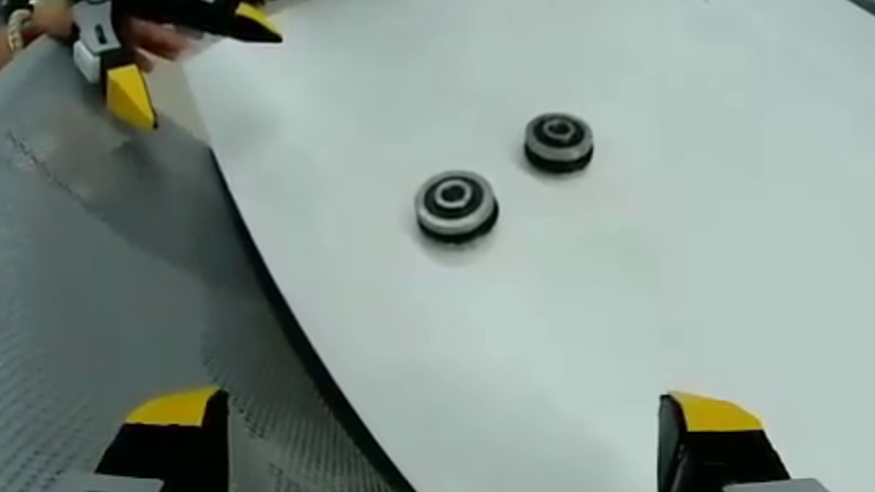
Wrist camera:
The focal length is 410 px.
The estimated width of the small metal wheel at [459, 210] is 4.1 centimetres.
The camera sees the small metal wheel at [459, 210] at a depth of 20.6 centimetres.
